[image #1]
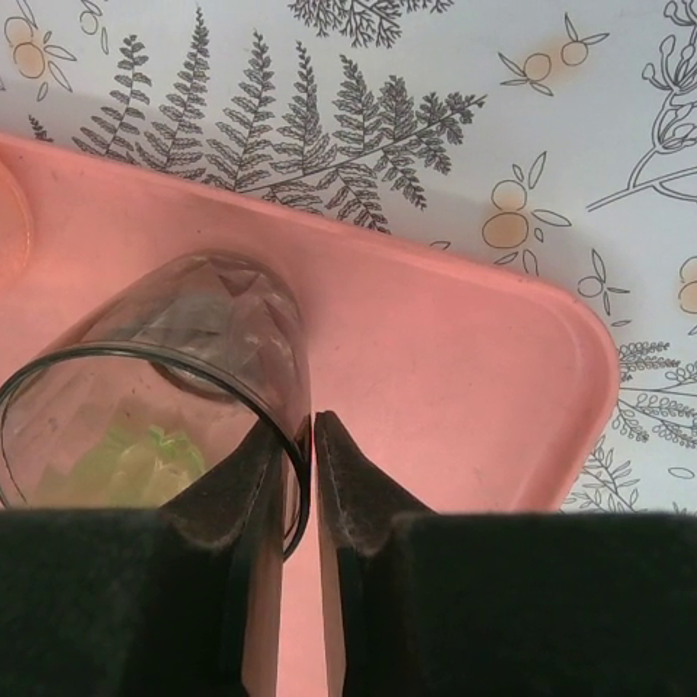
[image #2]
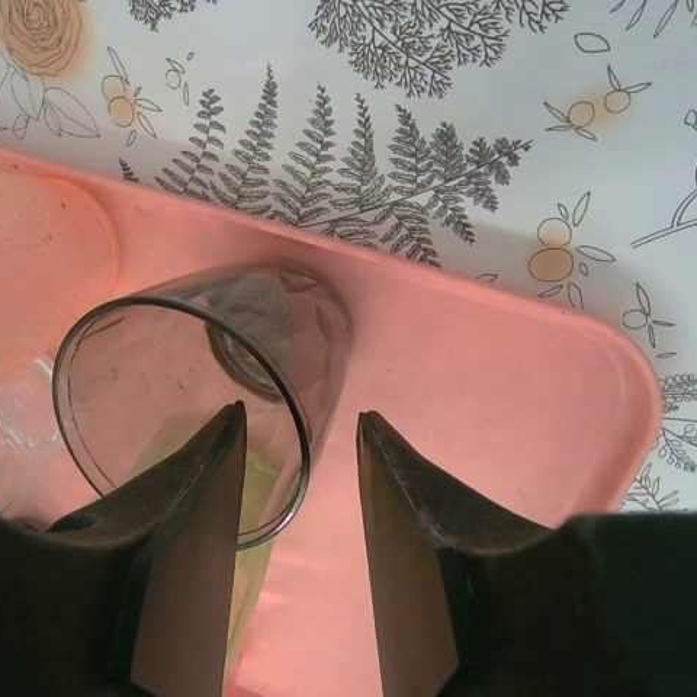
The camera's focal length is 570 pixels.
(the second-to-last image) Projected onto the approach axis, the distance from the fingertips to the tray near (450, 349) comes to 1.4 inches.
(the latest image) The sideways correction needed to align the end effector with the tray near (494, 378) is 2.5 inches right.
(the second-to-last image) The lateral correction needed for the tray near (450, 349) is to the right.
